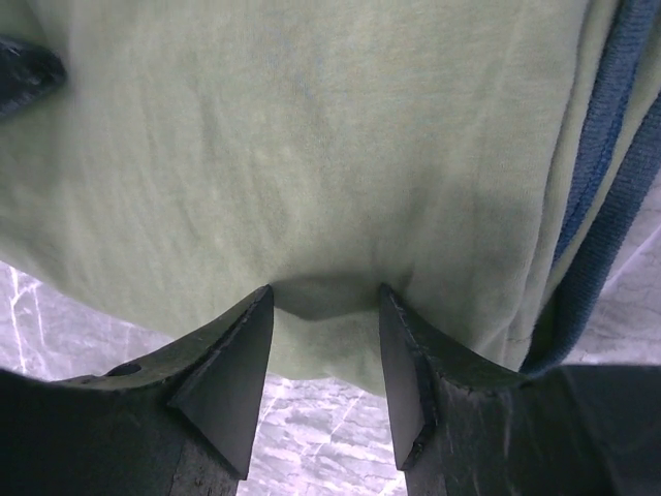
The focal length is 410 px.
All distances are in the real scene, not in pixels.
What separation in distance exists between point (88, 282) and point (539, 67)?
221 millimetres

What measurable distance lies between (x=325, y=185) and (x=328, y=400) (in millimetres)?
121

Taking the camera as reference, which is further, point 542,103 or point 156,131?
point 156,131

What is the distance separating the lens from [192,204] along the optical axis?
0.525 ft

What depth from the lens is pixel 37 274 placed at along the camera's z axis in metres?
0.22

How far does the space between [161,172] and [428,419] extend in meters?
0.14

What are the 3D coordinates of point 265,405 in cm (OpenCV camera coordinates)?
(-4.1, 8.9, 22.5)

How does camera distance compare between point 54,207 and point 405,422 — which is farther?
point 54,207

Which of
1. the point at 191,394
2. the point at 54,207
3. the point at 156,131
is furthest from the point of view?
the point at 54,207

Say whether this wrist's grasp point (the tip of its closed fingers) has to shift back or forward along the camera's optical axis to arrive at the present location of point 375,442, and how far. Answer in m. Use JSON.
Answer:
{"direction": "forward", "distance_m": 0.052}

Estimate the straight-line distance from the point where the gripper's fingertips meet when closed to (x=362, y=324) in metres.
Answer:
0.02

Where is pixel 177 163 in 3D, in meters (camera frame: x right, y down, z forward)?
(-0.063, -0.032, 0.156)

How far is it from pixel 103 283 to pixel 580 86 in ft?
0.71

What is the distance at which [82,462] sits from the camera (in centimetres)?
4.6

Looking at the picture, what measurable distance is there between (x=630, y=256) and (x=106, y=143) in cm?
19.7

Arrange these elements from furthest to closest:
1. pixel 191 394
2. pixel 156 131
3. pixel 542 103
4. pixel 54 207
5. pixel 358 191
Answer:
pixel 54 207
pixel 156 131
pixel 358 191
pixel 542 103
pixel 191 394

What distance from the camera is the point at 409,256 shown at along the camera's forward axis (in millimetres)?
130

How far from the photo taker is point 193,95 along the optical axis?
0.463 feet

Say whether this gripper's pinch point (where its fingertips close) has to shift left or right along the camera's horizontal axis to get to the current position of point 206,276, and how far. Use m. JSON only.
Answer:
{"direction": "left", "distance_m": 0.051}

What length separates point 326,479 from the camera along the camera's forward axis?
0.760ft

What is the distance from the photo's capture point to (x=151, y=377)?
0.225 feet

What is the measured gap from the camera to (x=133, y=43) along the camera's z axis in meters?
0.14

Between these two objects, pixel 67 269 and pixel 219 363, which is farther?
pixel 67 269

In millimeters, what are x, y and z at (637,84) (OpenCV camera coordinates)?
(72, -39, 96)

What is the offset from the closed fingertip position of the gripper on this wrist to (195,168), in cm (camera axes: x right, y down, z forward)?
(-4.9, -4.8, 0.4)

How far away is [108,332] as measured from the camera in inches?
10.25

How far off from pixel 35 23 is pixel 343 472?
0.26 m
